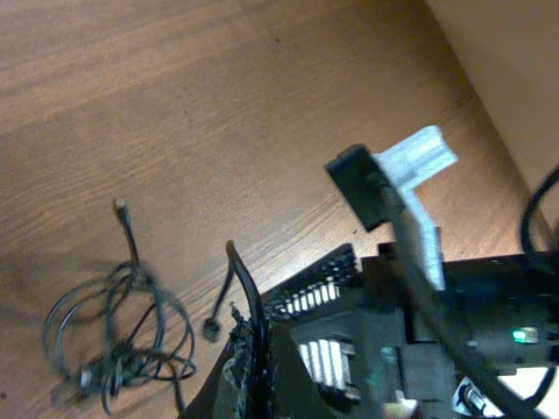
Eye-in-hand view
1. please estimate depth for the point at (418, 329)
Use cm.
15.8 centimeters
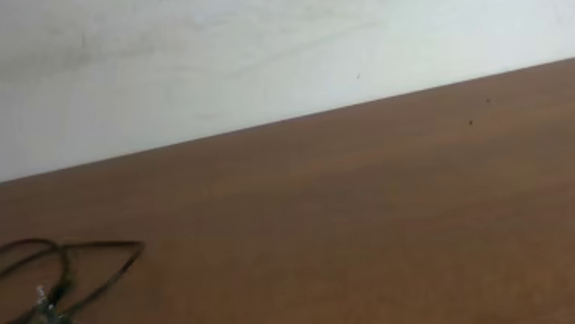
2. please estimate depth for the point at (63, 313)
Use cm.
39.9 centimeters
